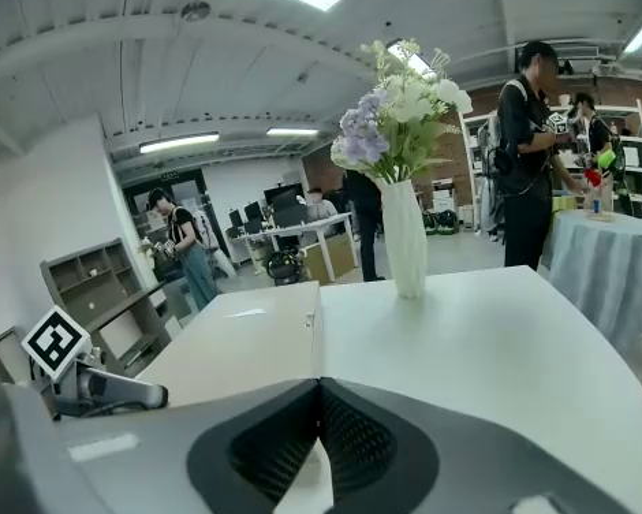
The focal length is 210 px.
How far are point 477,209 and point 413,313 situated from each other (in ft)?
11.760

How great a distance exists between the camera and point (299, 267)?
289.0cm

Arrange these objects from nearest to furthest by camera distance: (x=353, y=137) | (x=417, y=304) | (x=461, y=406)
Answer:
1. (x=461, y=406)
2. (x=353, y=137)
3. (x=417, y=304)

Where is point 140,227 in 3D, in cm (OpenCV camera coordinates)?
(-378.3, -70.9, 355.3)

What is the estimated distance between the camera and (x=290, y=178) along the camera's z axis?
5.288m

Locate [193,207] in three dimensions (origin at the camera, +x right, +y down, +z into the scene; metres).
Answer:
(-2.904, -1.191, 4.299)

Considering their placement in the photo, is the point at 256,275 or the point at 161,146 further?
the point at 256,275

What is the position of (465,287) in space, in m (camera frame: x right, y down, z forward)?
(0.277, 0.054, 0.348)

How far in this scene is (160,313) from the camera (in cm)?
166.2

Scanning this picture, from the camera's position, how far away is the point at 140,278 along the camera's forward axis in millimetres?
1796

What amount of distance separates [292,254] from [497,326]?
282.9 centimetres

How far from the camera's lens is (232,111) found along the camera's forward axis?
2972mm

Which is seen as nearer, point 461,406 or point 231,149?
point 461,406

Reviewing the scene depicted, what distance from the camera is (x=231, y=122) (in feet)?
10.596

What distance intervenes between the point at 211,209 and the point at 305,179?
8.221 feet

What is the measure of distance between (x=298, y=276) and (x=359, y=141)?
2.671 meters

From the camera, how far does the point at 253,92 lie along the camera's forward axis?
2.638 m

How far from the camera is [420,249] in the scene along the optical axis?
34.3 centimetres

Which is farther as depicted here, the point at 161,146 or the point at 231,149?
the point at 231,149

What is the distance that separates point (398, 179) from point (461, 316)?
0.244m

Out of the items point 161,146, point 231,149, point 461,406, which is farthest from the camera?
point 231,149

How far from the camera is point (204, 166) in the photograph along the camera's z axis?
14.300ft

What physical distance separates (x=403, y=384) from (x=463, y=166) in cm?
438.8
